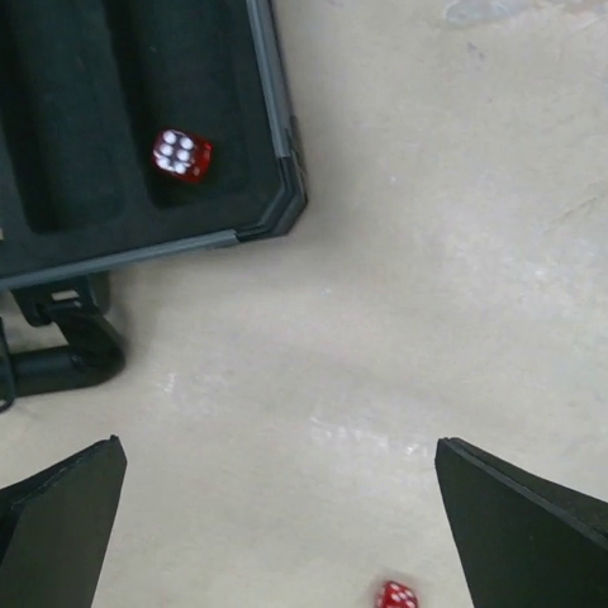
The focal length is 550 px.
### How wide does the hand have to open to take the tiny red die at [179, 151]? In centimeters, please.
2.2 centimeters

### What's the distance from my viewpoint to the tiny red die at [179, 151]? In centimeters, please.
21.0 centimeters

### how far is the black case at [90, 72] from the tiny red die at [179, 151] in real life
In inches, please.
1.7 inches

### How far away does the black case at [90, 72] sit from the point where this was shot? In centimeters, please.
20.5 centimeters

